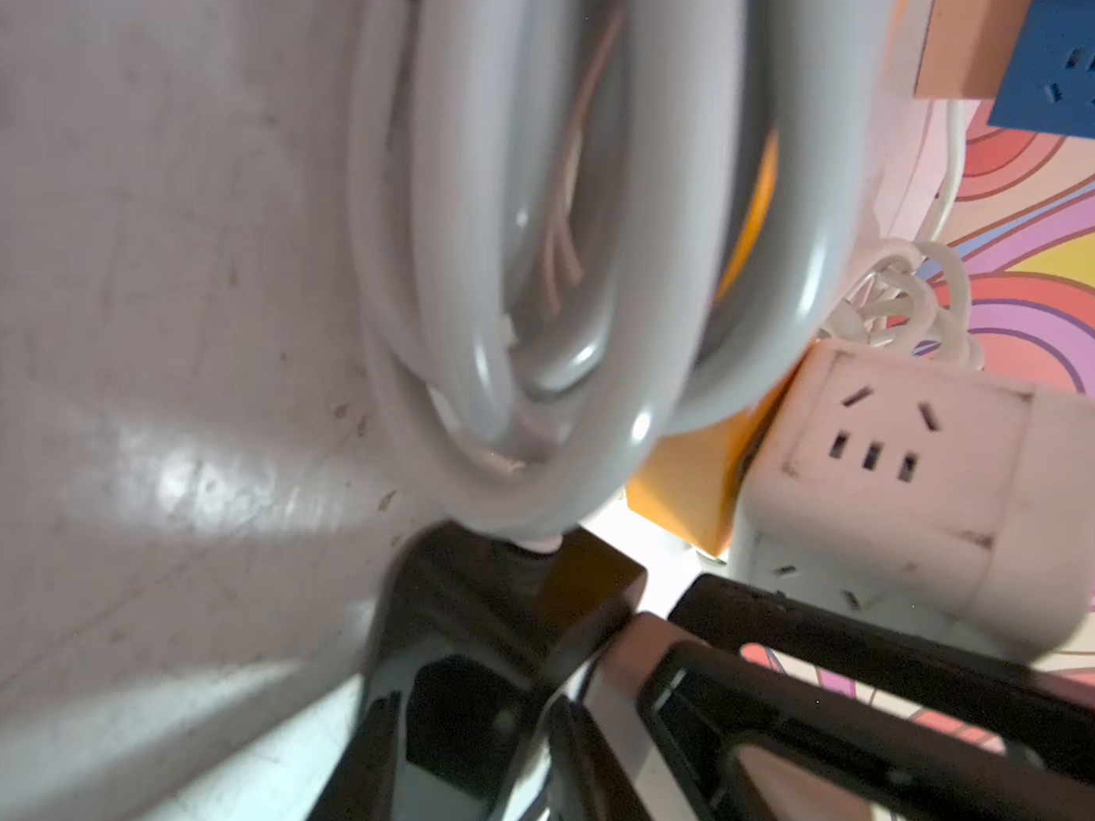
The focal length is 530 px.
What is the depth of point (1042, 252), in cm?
42.5
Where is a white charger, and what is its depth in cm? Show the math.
Position in the image: (921, 511)
Edges: (895, 630), (958, 367)
Apparent size = √((958 − 895)² + (630 − 367)²) = 270 px
Physical size ≈ 5.7 cm
Distance from the camera = focal length × physical size / apparent size = 530 × 5.7 / 270 = 11.2 cm
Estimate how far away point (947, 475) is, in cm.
10.7
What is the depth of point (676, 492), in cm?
13.8
